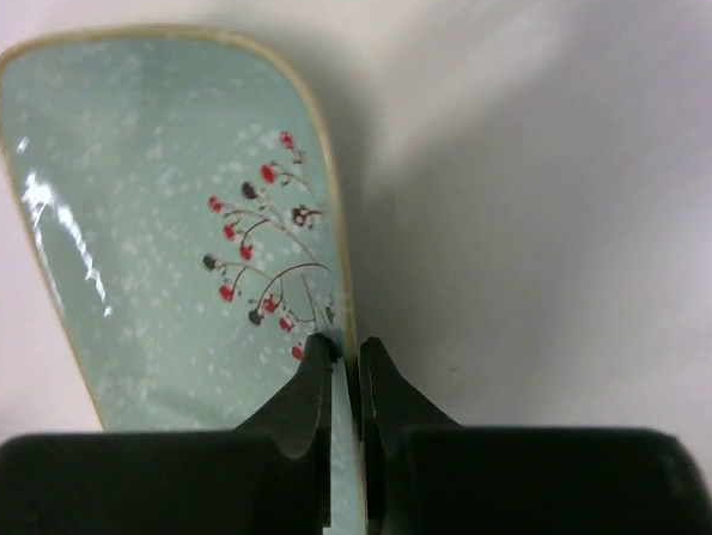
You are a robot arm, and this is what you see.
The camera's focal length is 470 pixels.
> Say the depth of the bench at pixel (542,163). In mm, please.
107
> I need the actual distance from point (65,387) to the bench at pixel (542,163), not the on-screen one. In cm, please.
28.7
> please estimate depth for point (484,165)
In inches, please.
4.5
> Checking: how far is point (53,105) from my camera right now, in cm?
16.1
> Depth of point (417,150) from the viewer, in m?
0.119
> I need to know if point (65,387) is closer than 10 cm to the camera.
No
